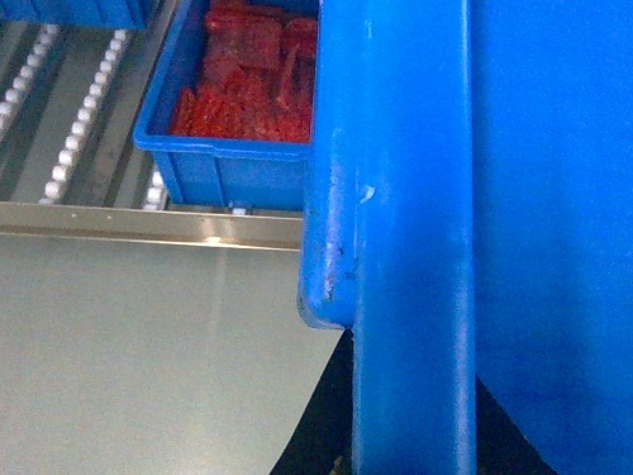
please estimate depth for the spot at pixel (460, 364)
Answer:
about 6.6 centimeters
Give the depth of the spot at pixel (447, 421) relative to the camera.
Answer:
about 6.4 centimeters
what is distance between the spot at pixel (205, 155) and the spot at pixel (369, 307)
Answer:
about 72.9 centimeters
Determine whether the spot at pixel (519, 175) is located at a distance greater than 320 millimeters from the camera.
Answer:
no
